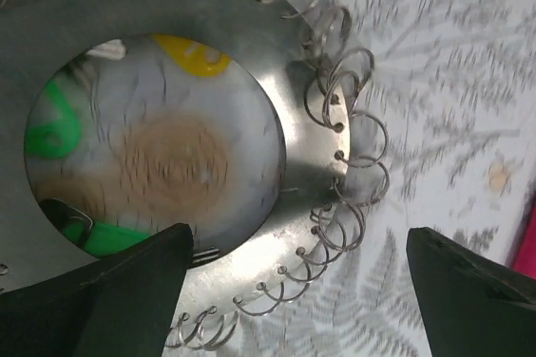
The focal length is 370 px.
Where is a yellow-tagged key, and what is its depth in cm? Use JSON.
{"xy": [200, 59], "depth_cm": 13.0}
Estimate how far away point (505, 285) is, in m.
0.086
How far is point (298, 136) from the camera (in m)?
0.150
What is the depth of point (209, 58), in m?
0.131
